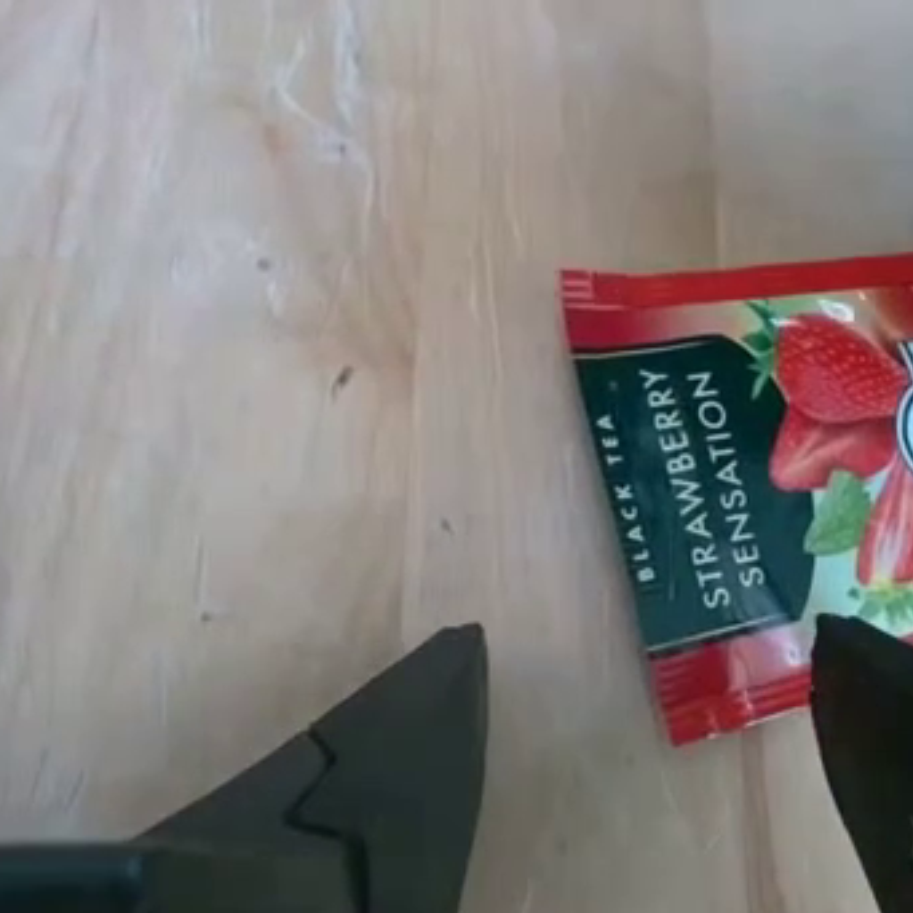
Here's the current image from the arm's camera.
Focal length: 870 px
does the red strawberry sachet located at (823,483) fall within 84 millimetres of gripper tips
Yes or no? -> Yes
